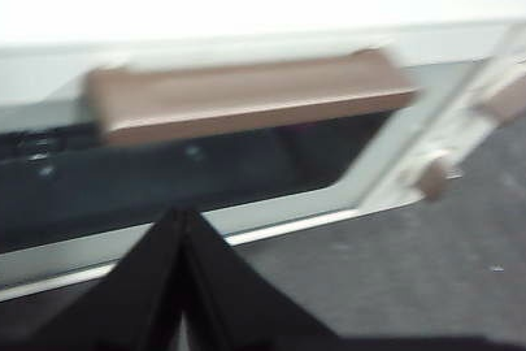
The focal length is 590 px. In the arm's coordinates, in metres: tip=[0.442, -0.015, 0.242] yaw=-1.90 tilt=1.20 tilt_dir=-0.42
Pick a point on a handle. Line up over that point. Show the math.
Handle: pixel (250, 94)
Going straight down, the gripper lands at: (167, 293)
Offset right in the picture ≈ 0.031 m
Offset up in the picture ≈ 0.086 m
Picture right, in the arm's axes = (cos(yaw), sin(yaw)) = (cos(-1.90), sin(-1.90)) = (-0.323, -0.946)
Picture up, in the arm's axes = (-sin(yaw), cos(yaw)) = (0.946, -0.323)
Move = offset right · picture right + offset up · picture up = 0.031 · (-0.323, -0.946) + 0.086 · (0.946, -0.323) = (0.071, -0.057) m
Goal = tip + move = (0.442, -0.015) + (0.071, -0.057) = (0.513, -0.072) m
Length of the move = √(0.071² + (-0.057)²) = 0.091 m
Lined up to begin with (within 0.02 m)? 0.091 ≥ 0.02, so no
